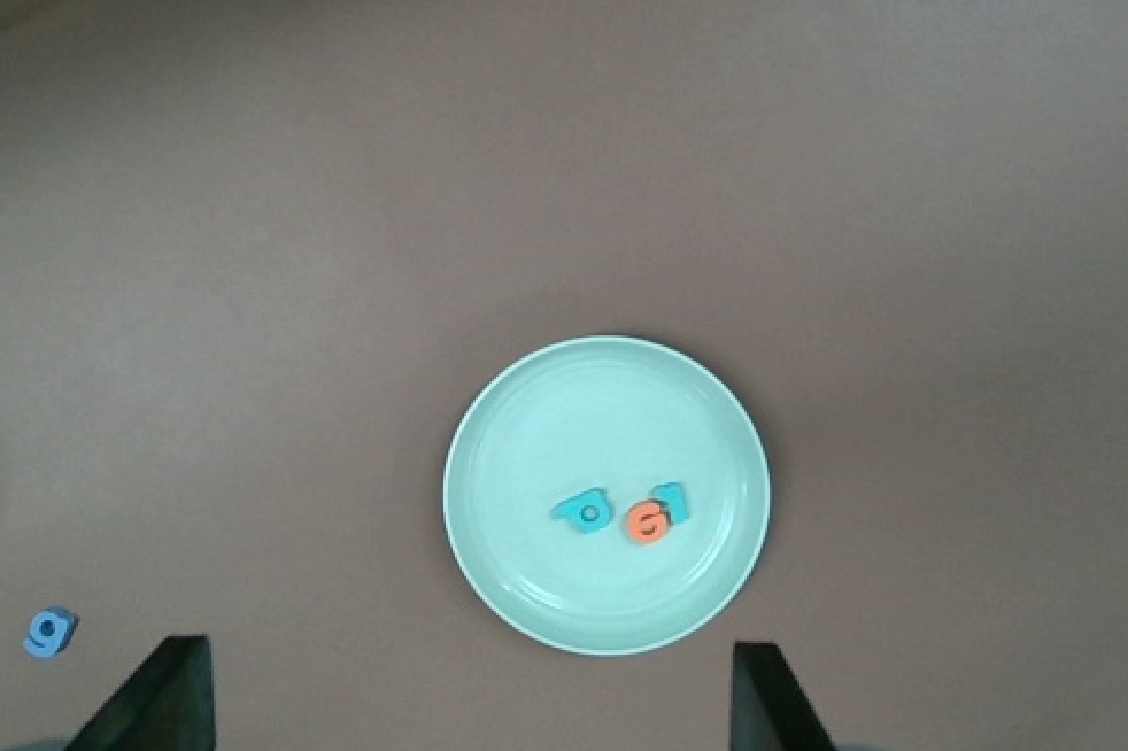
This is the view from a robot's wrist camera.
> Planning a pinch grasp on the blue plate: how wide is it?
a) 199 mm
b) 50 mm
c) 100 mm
a
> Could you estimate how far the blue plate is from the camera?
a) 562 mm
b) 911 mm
a
